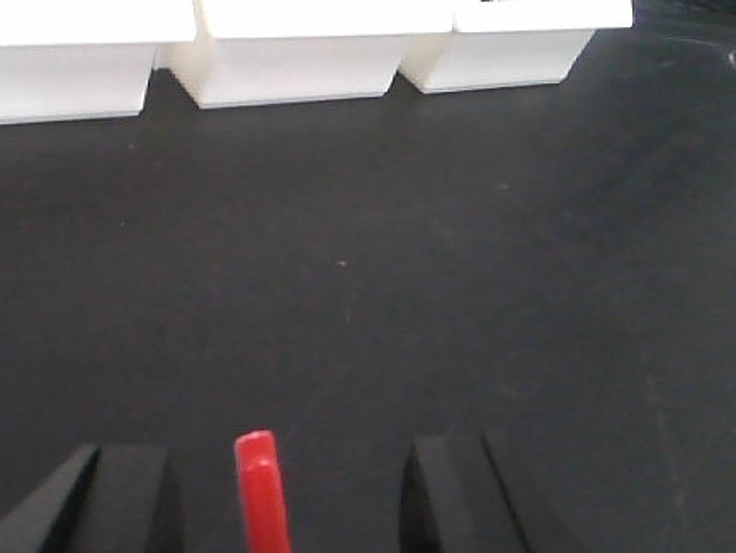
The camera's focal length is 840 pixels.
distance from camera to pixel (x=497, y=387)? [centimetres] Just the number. 34.1
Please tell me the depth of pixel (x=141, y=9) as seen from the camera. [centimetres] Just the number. 37.6
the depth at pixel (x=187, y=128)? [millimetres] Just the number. 430
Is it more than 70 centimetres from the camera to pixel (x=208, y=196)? no
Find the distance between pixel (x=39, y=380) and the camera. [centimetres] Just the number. 27.7
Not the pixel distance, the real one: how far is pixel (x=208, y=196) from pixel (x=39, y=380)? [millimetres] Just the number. 138
